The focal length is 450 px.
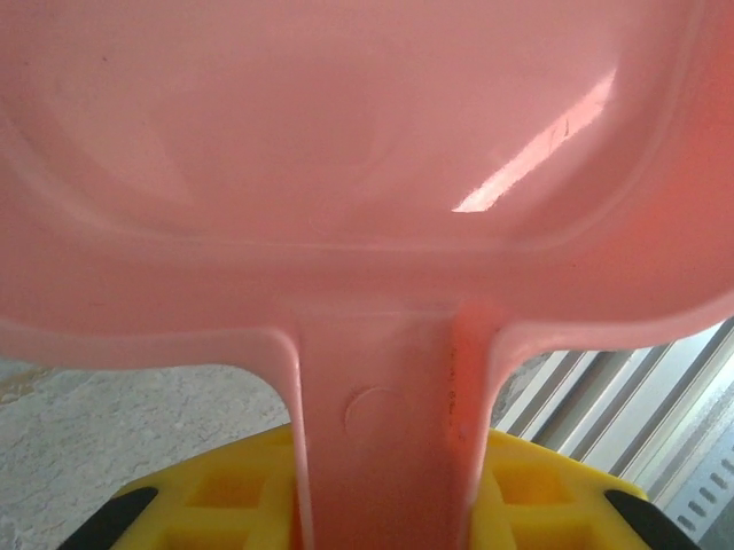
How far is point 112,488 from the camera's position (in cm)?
20.3

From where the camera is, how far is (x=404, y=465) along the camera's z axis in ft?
0.208

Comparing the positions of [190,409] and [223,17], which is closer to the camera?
[223,17]

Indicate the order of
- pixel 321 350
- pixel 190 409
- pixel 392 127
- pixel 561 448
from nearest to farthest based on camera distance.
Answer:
1. pixel 321 350
2. pixel 392 127
3. pixel 190 409
4. pixel 561 448

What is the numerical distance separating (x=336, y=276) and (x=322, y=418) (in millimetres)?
23

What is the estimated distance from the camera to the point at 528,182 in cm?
8.6

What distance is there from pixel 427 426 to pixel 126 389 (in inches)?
7.12

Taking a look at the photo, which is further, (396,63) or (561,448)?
(561,448)

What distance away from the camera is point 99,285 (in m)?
0.066

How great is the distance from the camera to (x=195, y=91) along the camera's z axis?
75 mm

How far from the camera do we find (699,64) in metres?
0.080

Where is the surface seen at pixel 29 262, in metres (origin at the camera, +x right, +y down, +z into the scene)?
(-0.050, -0.002, 0.065)

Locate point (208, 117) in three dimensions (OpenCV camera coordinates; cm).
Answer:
(-2.8, -2.7, 7.6)

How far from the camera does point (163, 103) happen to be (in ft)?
0.246

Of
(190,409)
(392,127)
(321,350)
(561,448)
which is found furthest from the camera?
(561,448)

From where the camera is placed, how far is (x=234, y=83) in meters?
0.075

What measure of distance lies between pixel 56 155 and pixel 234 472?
60 millimetres

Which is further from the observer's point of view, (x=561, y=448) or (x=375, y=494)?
(x=561, y=448)

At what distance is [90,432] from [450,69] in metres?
0.211

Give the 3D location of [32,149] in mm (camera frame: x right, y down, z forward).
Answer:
(-56, -21, 74)

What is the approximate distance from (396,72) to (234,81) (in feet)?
0.090

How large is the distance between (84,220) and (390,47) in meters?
0.061

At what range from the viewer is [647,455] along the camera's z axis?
26.6 cm
